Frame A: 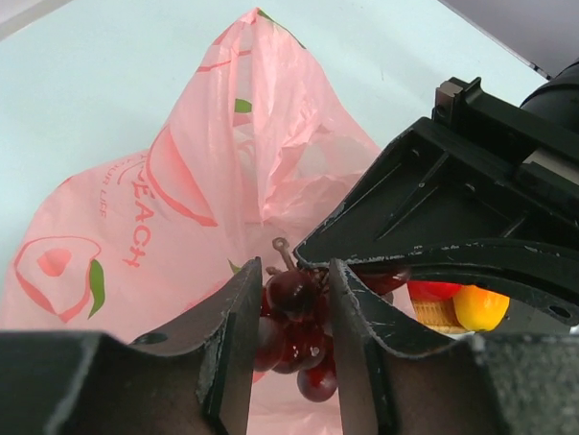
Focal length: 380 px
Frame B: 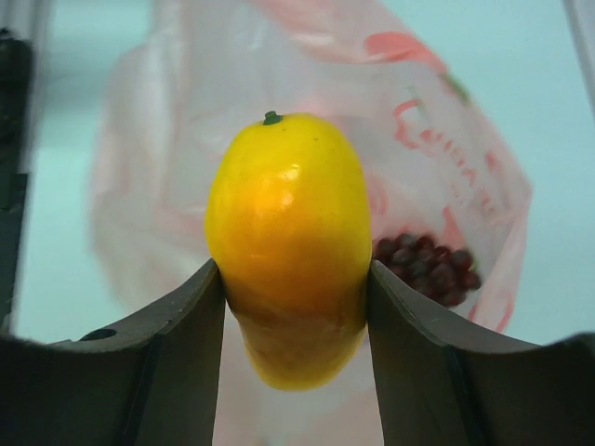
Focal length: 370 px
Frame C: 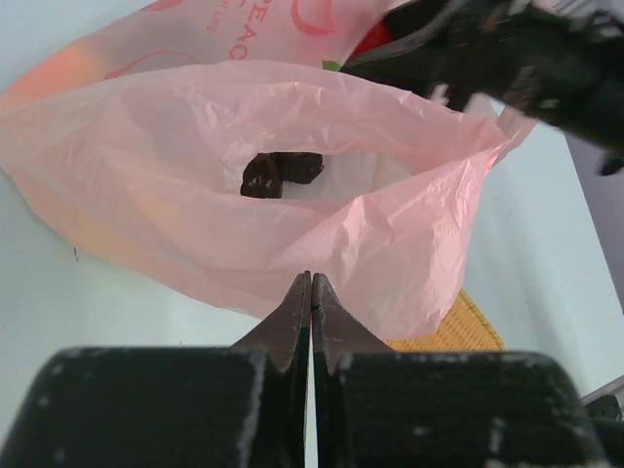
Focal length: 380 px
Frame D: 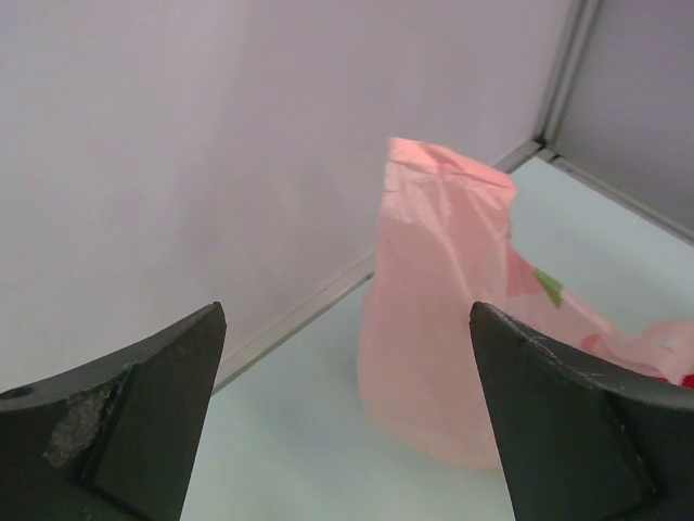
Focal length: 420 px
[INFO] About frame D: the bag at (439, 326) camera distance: 17.1 centimeters
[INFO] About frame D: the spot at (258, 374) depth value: 51.6 centimeters
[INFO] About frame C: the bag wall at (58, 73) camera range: 31.6 centimeters
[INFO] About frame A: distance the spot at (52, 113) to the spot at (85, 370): 52.4 centimeters
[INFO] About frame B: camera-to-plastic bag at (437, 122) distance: 46.0 centimeters
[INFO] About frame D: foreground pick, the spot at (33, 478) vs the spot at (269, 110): the spot at (33, 478)
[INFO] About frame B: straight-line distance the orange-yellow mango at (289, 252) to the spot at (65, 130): 40.5 centimeters
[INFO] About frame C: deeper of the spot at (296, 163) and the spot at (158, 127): the spot at (296, 163)
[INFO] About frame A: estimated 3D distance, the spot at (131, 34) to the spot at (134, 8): 5.0 centimeters
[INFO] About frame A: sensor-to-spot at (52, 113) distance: 46.0 centimeters
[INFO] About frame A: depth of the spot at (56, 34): 50.4 centimeters
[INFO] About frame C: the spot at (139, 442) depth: 2.9 centimeters
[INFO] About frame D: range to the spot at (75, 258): 32.1 centimeters
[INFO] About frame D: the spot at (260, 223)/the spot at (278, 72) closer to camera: the spot at (278, 72)
